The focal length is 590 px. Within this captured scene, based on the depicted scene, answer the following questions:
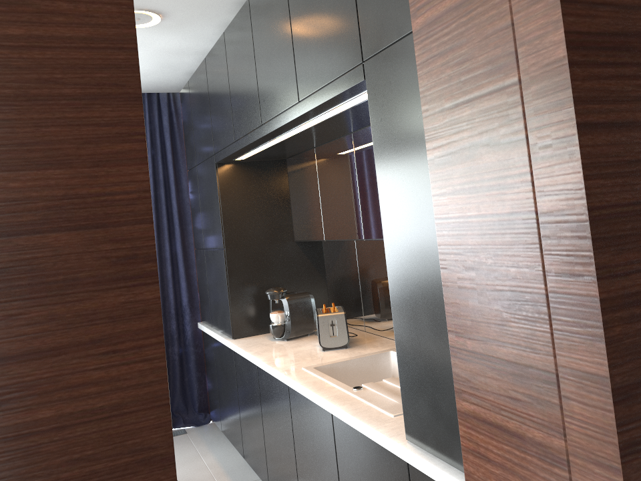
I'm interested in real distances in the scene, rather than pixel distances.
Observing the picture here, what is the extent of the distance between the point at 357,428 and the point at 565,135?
1425mm

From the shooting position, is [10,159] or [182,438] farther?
[182,438]

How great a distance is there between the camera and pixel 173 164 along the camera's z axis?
4545 mm

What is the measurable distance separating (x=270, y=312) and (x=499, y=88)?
2749 mm

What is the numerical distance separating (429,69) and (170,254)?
3.60m

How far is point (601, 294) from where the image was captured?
3.05 ft

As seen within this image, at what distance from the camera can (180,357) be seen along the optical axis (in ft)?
15.1

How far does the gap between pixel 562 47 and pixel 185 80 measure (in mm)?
3655

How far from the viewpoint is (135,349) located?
657 millimetres

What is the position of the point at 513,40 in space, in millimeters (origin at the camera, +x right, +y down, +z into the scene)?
(340, -351, 1013)

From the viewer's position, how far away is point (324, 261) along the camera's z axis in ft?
13.0

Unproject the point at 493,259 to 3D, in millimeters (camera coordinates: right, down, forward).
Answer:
(332, 36, 1142)

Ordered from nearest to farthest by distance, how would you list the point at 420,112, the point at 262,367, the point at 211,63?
the point at 420,112, the point at 262,367, the point at 211,63

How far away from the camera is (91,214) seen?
639 millimetres

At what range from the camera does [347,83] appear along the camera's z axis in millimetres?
1911

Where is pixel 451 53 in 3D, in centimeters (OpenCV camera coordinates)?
(27, -38, 118)

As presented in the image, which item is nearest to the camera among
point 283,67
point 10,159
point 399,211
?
point 10,159

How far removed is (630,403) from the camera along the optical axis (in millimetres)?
948

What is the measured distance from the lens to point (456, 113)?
1187mm

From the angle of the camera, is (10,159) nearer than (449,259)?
Yes

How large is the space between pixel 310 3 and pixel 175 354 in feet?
10.5

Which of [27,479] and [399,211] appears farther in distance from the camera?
[399,211]

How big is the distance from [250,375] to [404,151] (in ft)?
7.05
